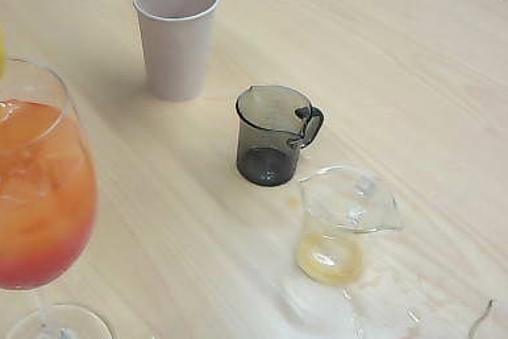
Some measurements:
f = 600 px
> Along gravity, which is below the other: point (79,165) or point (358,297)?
point (358,297)
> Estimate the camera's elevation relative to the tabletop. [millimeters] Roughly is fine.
347 millimetres
